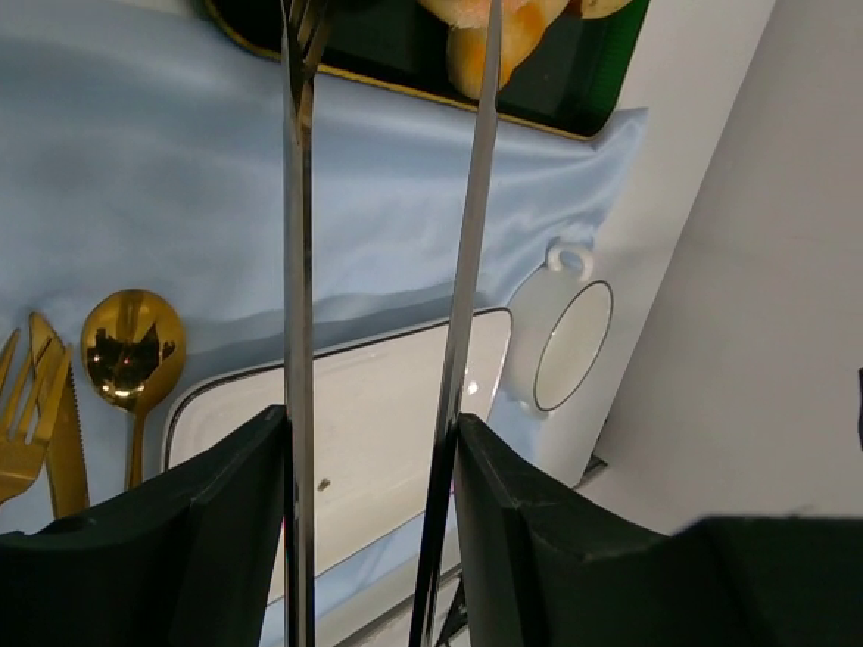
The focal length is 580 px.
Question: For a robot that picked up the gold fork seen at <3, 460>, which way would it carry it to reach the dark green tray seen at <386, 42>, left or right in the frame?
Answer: right

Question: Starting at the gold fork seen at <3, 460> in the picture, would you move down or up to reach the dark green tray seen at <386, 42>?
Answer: up

